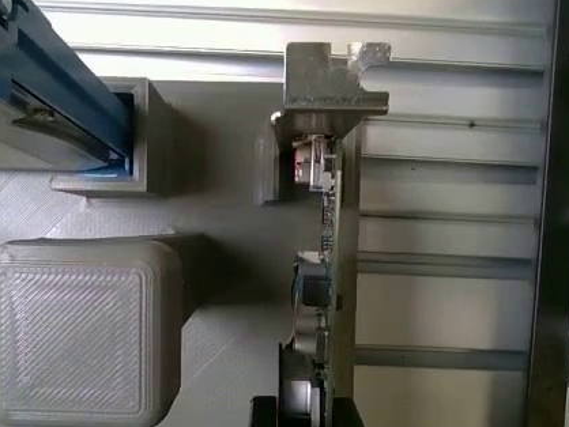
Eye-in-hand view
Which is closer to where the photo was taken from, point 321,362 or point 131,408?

point 131,408

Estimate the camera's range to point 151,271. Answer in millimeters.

78 mm

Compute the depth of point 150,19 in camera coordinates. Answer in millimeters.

228 mm

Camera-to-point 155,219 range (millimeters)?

216 mm

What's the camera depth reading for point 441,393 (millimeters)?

226 mm

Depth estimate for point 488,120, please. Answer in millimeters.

231 mm

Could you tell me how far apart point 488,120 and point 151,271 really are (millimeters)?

191 mm

